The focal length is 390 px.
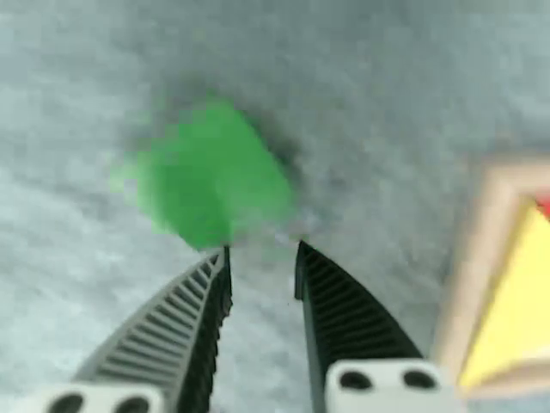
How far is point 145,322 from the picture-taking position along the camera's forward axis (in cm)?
9.2

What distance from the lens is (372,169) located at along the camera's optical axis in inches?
4.11

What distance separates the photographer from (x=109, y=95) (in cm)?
9.0

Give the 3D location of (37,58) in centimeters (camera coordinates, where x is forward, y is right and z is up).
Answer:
(8.4, -5.1, 3.2)

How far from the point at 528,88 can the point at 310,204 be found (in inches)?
2.39

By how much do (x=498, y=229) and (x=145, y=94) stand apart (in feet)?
0.35

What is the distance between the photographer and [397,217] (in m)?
0.11

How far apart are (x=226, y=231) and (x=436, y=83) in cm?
6.6

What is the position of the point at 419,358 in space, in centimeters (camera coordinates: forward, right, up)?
(8.2, 3.1, -3.2)

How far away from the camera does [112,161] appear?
9.8cm

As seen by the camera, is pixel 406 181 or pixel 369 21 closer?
pixel 369 21

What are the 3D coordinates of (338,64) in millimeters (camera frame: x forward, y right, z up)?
(89, 15, 33)

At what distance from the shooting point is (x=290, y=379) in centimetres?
15.3

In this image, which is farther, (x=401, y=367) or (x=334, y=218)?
(x=334, y=218)

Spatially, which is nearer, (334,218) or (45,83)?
(45,83)

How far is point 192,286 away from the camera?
104 mm

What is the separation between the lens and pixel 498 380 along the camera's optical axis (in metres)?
0.16

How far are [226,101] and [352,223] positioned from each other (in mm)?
50

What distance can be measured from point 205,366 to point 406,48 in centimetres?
8.7

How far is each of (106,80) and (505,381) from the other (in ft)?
0.61

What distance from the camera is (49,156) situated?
9.6 cm

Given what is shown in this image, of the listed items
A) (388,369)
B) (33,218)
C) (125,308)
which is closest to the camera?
(388,369)

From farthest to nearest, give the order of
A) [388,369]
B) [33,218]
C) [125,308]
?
1. [125,308]
2. [33,218]
3. [388,369]
